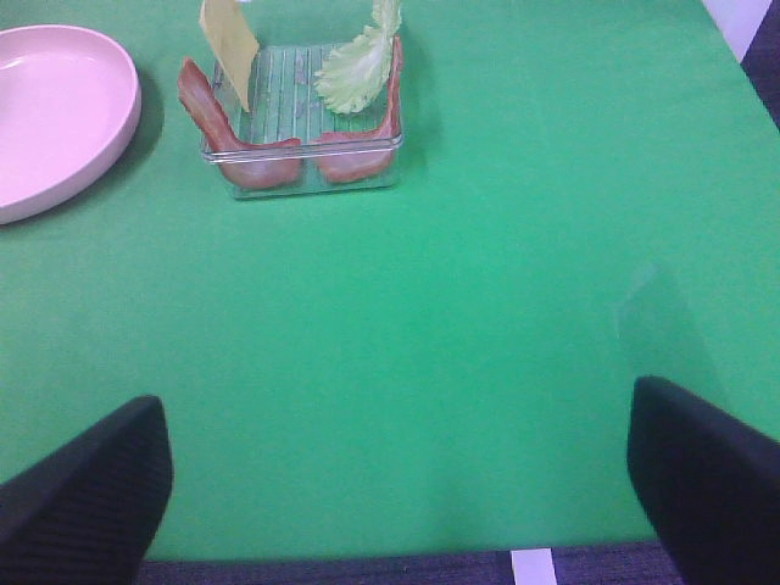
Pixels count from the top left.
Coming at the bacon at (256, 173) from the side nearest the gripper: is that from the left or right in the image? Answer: right
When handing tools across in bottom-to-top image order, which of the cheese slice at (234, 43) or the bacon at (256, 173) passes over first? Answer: the bacon
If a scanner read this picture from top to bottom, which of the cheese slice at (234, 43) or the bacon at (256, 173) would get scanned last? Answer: the bacon
